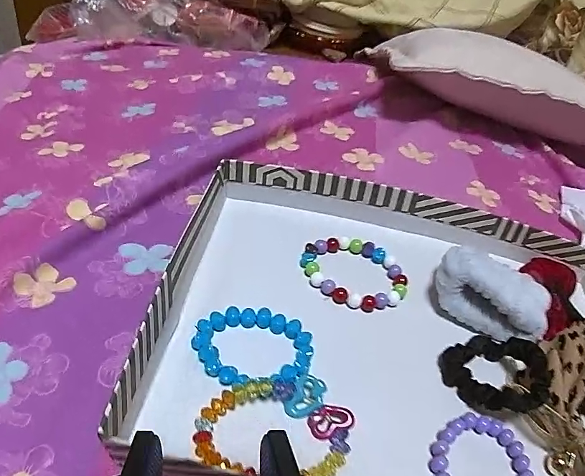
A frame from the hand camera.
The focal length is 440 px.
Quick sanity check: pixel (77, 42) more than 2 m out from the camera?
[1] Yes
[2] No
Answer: 2
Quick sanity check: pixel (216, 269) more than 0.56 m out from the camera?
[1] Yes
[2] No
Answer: 2
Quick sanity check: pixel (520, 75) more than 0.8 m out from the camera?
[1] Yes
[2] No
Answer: 2
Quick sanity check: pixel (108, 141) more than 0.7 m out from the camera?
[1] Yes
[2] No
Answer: 2
